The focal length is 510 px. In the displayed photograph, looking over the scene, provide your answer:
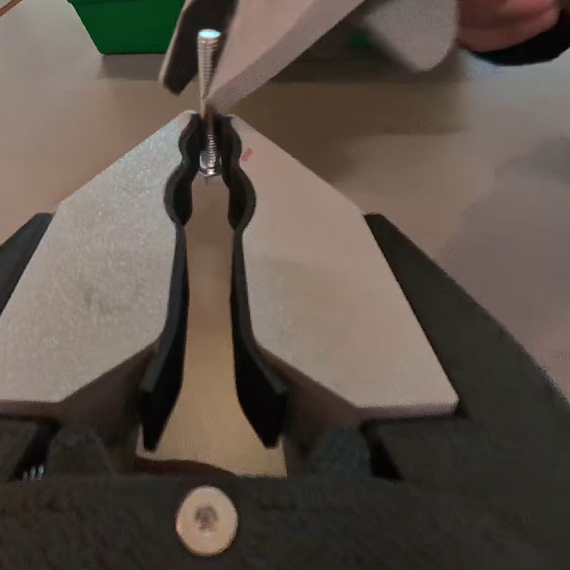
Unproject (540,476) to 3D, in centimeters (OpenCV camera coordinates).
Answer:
(2.7, 1.9, 6.9)

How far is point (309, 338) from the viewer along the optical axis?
0.254ft

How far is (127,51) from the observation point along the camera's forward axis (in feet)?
1.237

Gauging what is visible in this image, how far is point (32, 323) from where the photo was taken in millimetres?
73

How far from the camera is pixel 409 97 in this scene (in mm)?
293

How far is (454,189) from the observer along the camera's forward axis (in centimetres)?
24.8

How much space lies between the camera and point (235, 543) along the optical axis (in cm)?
5.6

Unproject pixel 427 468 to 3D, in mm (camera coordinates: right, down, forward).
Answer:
(15, 19, 67)

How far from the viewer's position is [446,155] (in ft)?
0.860

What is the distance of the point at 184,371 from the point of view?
0.701 ft

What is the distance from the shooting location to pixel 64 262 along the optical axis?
82 millimetres
